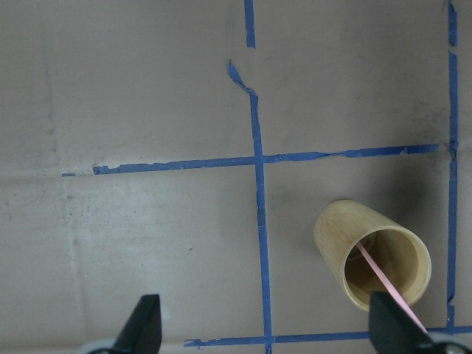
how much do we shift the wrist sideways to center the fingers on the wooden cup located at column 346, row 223 right: 9.7 centimetres
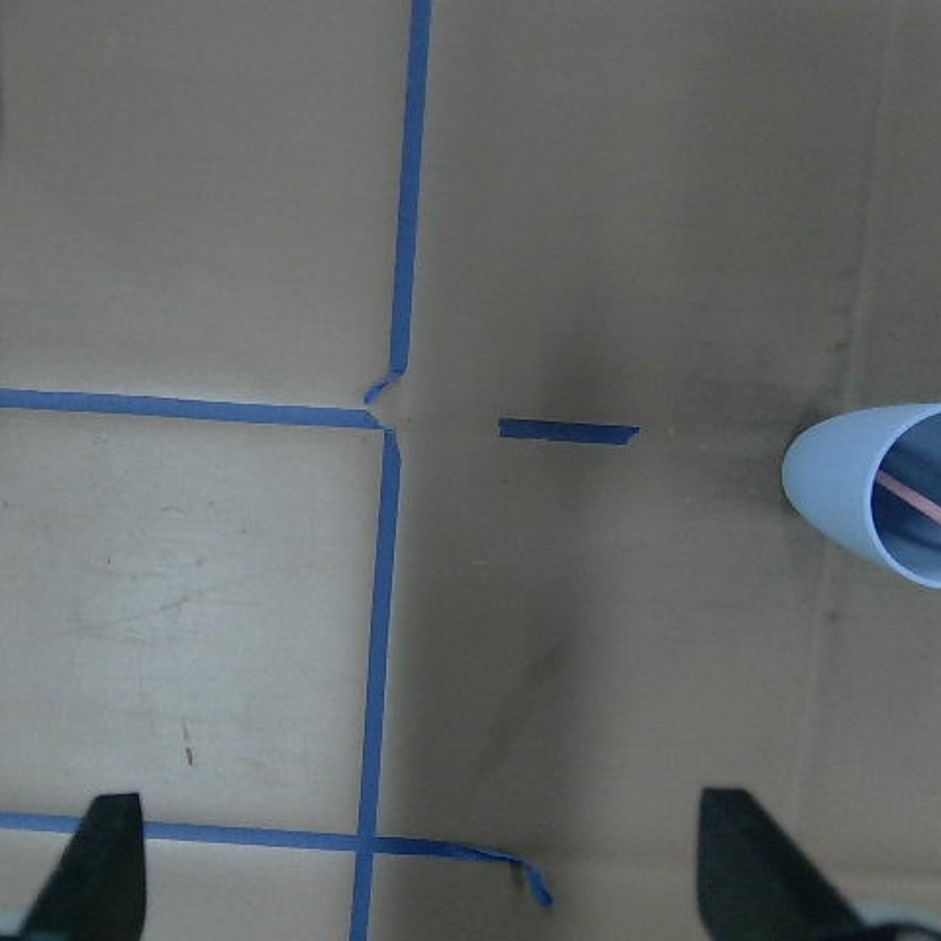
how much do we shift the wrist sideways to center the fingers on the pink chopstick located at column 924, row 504 right: 26.6 centimetres
